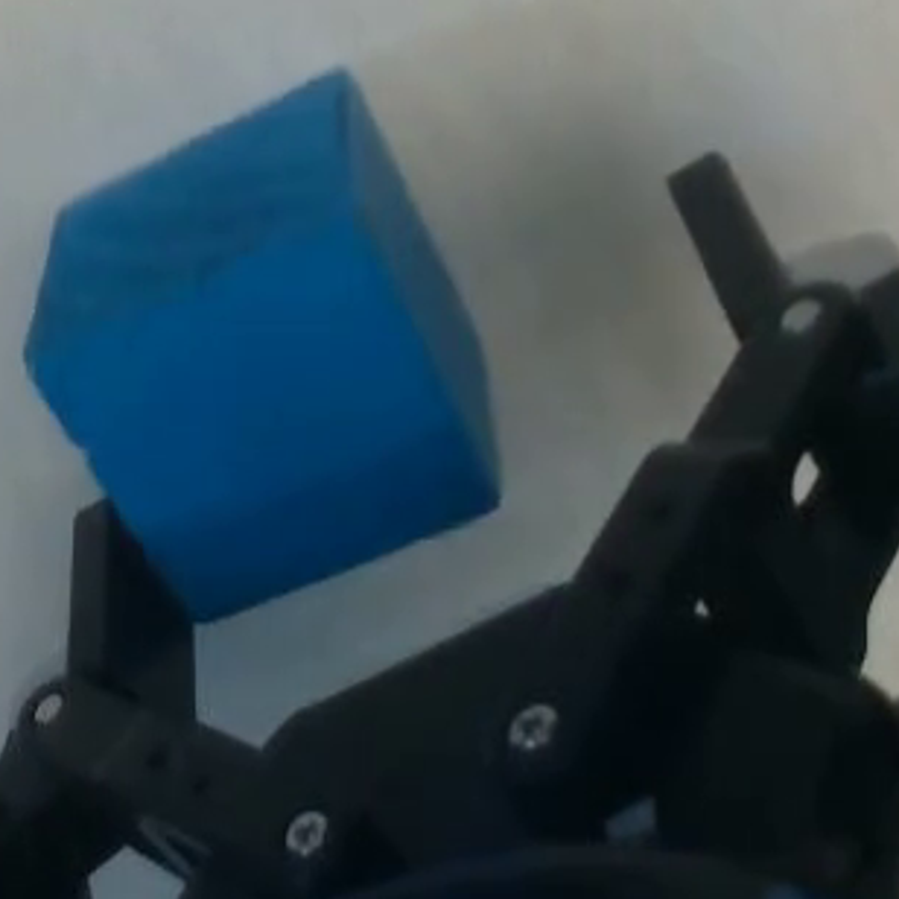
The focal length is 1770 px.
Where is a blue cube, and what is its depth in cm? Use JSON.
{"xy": [258, 354], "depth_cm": 21.9}
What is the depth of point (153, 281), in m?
0.219
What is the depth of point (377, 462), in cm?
22.9
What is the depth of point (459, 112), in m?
0.261
